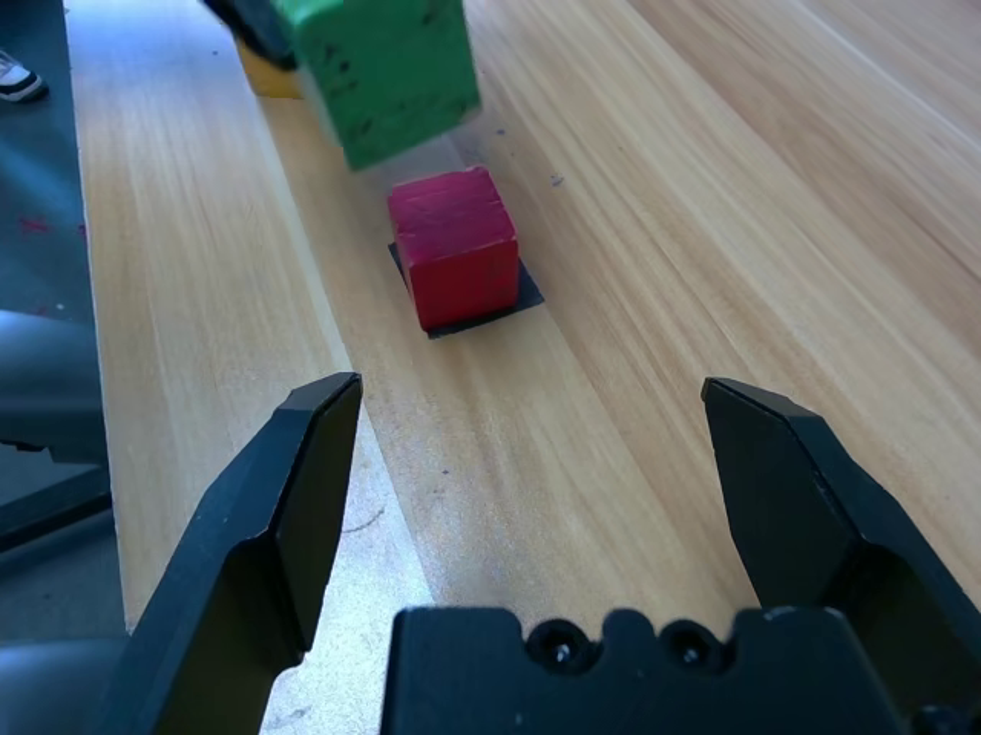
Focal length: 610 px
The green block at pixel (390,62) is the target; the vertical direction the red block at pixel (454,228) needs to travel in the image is up.
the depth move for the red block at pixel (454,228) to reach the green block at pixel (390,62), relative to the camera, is closer
